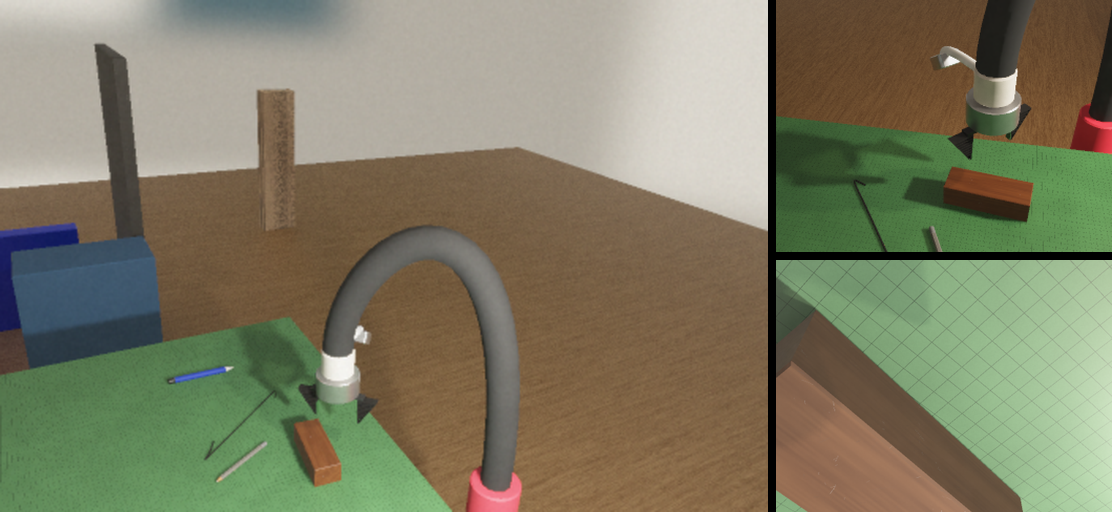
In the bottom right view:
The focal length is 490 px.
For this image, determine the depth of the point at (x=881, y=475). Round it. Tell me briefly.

The point at (x=881, y=475) sits about 7 inches away.

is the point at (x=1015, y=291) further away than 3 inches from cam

yep

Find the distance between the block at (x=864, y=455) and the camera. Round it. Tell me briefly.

7 inches or so.

